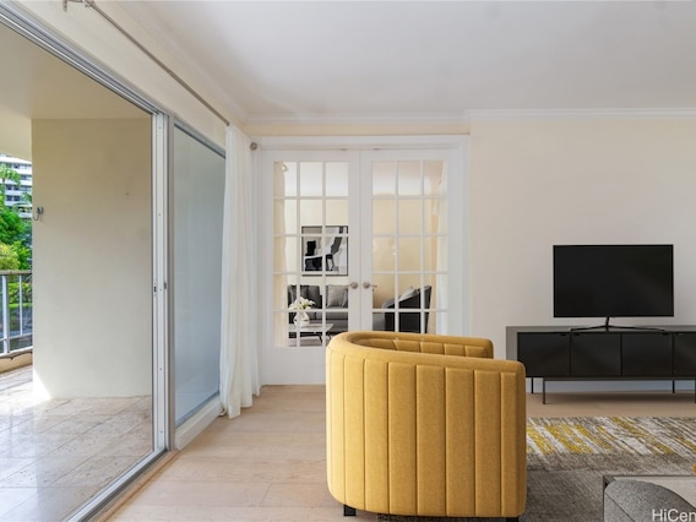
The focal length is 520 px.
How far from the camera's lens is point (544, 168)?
4.61 meters

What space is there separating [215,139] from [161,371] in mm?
1868

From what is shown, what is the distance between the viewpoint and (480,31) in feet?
9.77

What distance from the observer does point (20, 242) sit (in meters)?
2.34

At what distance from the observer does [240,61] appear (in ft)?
11.5

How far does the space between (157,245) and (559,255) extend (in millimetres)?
3129

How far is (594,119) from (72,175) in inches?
165

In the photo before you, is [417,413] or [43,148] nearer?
[417,413]

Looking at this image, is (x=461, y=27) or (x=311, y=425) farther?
(x=311, y=425)

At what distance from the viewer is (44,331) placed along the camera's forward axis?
277 cm

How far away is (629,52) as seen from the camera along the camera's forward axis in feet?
10.7

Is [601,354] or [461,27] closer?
[461,27]

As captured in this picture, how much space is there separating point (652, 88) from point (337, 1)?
109 inches

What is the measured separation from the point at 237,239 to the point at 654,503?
3298 mm

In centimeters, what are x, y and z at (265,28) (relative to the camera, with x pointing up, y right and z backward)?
(134, -48, -299)

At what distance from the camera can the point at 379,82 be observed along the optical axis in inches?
151

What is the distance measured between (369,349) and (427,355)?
0.25 m

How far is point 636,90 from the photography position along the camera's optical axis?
401 cm

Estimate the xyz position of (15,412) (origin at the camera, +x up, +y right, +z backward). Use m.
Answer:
(-0.70, -1.55, -2.44)

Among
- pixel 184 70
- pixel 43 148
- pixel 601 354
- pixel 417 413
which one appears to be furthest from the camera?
pixel 601 354

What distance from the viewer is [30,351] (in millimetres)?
2518

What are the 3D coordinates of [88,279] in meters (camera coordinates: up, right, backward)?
(-0.12, -1.67, -3.38)

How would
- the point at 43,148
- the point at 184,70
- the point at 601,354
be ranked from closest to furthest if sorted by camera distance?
the point at 43,148, the point at 184,70, the point at 601,354
